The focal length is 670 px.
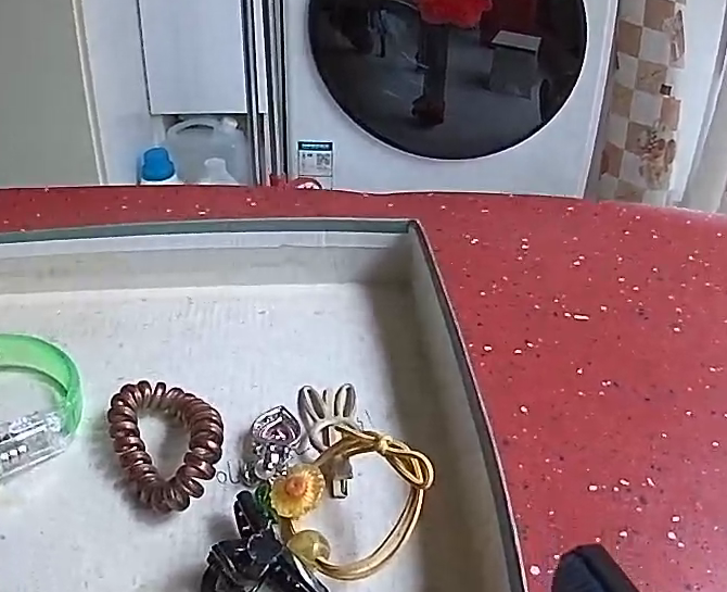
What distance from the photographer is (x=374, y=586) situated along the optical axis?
0.639ft

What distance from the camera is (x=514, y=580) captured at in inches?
6.57

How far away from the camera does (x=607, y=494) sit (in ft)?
0.768

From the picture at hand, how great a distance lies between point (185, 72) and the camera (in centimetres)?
119.8

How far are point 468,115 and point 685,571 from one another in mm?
1096

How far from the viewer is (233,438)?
24.1cm

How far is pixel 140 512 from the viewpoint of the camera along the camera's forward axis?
21.0cm

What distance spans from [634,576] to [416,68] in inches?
42.45

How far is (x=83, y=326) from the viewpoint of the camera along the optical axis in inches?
11.43

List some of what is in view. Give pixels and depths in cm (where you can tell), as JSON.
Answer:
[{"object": "tray", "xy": [480, 450], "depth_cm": 21.1}, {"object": "red table", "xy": [667, 404], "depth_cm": 27.5}, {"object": "brown coil tie", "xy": [168, 453]}, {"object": "green bangle", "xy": [0, 404]}]

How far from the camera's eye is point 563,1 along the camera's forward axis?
1.082 meters

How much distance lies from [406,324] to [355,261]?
42 millimetres

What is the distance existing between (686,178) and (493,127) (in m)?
0.480

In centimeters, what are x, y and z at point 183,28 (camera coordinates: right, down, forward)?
(-31.7, -50.4, 114.3)

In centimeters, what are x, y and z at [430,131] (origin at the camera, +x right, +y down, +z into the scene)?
(13.0, -30.8, 122.9)

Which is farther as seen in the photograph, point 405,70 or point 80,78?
point 405,70

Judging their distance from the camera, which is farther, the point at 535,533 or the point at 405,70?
the point at 405,70
